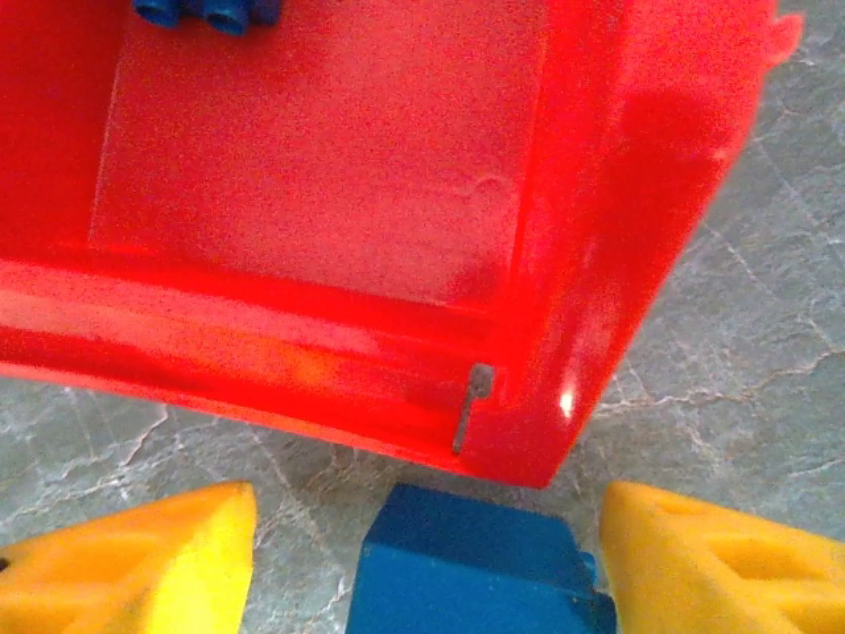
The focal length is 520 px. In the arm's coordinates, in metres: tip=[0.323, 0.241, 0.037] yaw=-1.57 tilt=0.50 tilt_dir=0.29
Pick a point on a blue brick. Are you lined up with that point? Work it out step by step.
Blue brick: pixel (475, 568)
Going straight down, the gripper lands at: (438, 487)
Error right in the image ≈ 0.009 m
Error up in the image ≈ -0.007 m
Image right, in the arm's axes = (cos(yaw), sin(yaw)) = (cos(-1.57), sin(-1.57)) = (0.001, -1.000)
Image up, in the arm's axes = (-sin(yaw), cos(yaw)) = (1.000, 0.001)
Move = error right × image right + error up × image up = 0.009 × (0.001, -1.000) + (-0.007) × (1.000, 0.001) = (-0.007, -0.009) m
Goal = tip + move = (0.323, 0.241) + (-0.007, -0.009) = (0.316, 0.232) m
Distance to move = √((-0.007)² + (-0.009)²) = 0.011 m
Lined up (within 0.02 m)? 0.011 < 0.02, so yes
